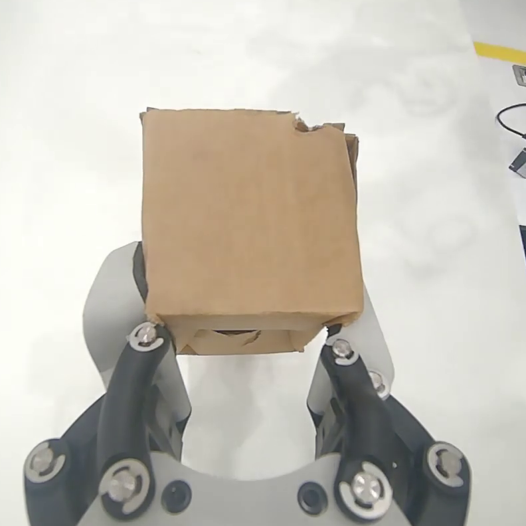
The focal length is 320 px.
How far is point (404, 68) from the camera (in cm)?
32.0
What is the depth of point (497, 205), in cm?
25.9
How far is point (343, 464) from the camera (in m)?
0.07
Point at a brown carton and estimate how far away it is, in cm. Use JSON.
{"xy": [253, 256], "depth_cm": 10.0}
